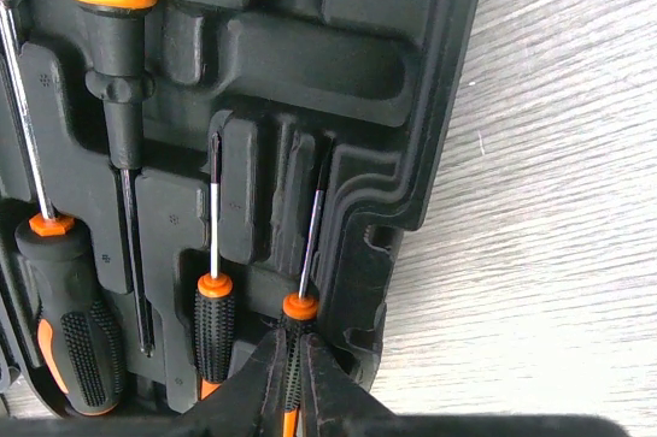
In the image, the sideways direction away from the small orange-tipped screwdriver at (x=213, y=311) for the gripper is right.
Along the image's vertical axis, the black plastic tool case at (x=283, y=70) is displaced from the small orange-tipped screwdriver at (x=213, y=311) in this direction: up.
